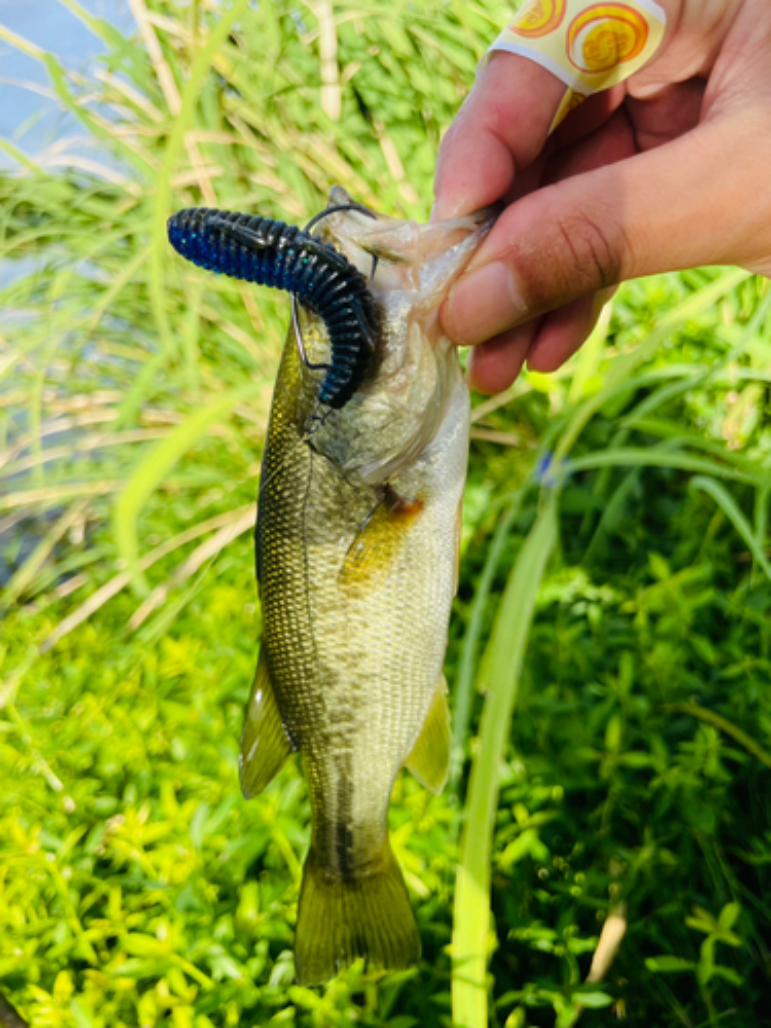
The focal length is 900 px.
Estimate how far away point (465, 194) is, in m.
0.241
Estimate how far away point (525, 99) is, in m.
0.257
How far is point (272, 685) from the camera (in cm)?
23.8
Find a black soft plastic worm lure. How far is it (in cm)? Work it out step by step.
Position in the image: (292, 276)
Endpoints: (188, 208), (373, 352)
Size in the image = sqrt((373 - 188)^2 + (352 - 208)^2) = 234 px
Physical size ≈ 4.8 cm
Distance = focal length * physical size / size in the image = 900 * 4.8 / 234 = 18.5 cm
